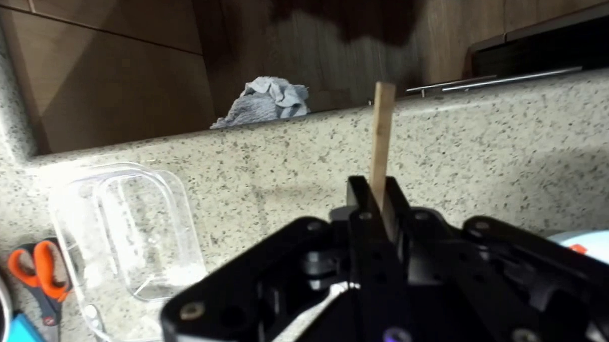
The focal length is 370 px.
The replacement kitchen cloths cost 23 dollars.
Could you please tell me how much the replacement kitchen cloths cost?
23 dollars
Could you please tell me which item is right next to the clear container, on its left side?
The orange-handled scissors
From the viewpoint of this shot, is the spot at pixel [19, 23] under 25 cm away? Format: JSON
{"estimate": false}
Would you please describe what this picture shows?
A black gripper holds a wooden stick above a speckled countertop with a clear plastic container and orange-handled scissors on it, while a grey cloth lies below beyond the counter's edge.
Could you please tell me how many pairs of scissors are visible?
One pair
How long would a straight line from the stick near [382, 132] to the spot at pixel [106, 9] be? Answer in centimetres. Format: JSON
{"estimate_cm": 68.7}
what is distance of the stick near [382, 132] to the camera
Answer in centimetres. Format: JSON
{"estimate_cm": 15.4}
